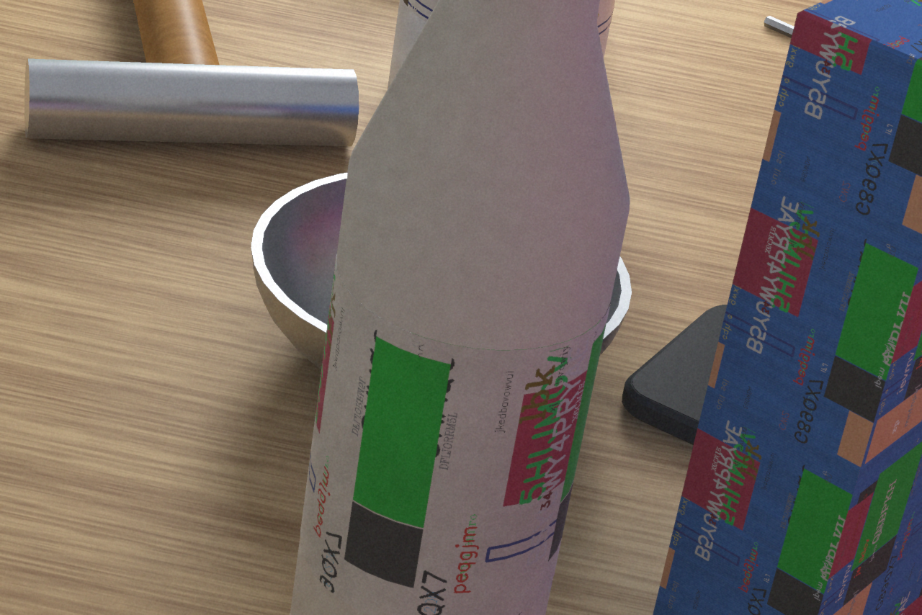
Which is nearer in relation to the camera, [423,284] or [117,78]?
[423,284]

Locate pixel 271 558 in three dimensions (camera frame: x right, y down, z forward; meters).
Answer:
(-0.049, 0.065, 0.570)

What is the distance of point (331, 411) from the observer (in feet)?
1.58

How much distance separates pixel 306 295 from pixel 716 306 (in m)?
0.13

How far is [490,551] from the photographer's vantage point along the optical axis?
48.3cm

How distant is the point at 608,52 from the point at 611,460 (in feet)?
0.91

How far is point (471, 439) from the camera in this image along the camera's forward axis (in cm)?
46.5

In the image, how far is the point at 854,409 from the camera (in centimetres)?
49.0

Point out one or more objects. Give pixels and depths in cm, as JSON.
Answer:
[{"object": "hammer", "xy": [187, 92], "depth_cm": 73.7}]

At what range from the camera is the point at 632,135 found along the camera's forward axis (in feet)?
2.65

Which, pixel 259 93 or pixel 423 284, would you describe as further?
pixel 259 93

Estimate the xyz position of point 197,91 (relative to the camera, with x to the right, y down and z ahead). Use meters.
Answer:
(-0.088, -0.072, 0.738)

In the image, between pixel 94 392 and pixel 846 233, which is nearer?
pixel 846 233

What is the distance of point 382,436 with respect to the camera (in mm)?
470

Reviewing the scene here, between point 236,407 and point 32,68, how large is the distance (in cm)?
16.7

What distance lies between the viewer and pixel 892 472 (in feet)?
1.69

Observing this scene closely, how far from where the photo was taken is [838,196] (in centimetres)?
47.4

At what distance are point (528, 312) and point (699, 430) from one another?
87 mm
